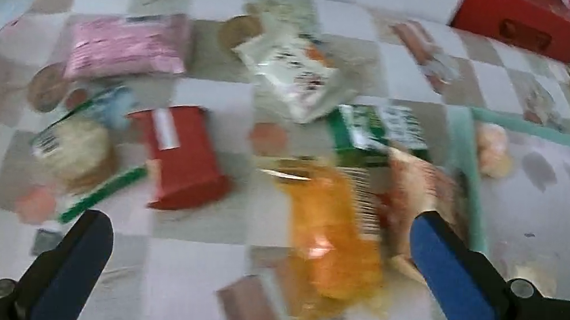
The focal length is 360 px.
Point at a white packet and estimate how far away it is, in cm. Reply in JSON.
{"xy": [295, 68], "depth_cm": 28.1}
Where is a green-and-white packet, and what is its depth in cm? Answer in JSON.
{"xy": [378, 126], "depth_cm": 25.2}
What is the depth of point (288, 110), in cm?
28.0
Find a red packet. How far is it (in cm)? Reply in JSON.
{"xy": [183, 157], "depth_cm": 21.5}
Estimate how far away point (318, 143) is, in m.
0.266
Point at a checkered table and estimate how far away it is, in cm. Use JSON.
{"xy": [203, 292], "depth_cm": 18.9}
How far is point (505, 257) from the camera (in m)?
0.217
